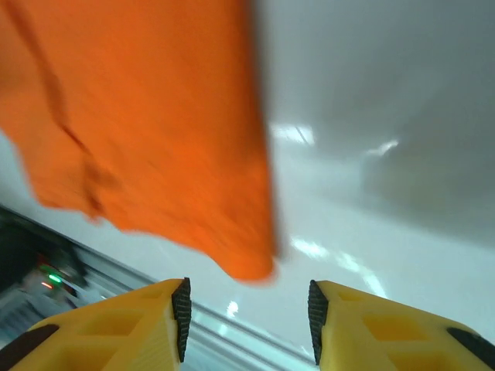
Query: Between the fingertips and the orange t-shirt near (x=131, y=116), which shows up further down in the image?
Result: The fingertips.
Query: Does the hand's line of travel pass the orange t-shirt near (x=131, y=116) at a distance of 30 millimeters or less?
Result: No.
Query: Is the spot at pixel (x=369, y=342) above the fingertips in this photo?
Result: No.
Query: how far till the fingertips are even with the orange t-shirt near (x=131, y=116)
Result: 7.8 centimeters.
